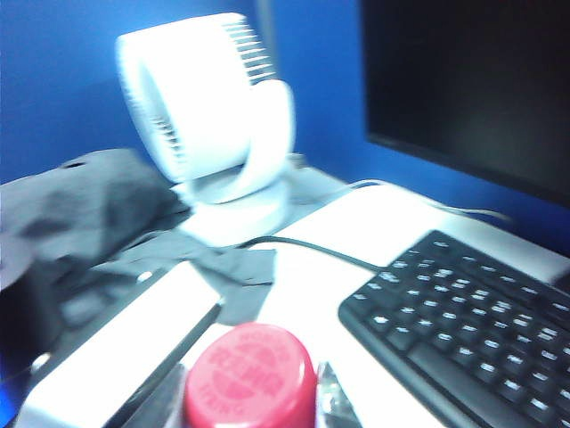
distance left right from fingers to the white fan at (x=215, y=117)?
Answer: Around 8.6 centimeters left.
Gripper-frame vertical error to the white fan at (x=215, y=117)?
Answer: Move the gripper 6.8 centimeters down.
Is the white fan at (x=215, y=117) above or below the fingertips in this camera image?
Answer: The white fan at (x=215, y=117) appears above the fingertips in the camera image.
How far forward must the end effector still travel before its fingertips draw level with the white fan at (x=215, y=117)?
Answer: 39.1 centimeters or so.
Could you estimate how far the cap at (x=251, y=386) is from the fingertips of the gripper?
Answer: Distance is 1.1 centimeters.
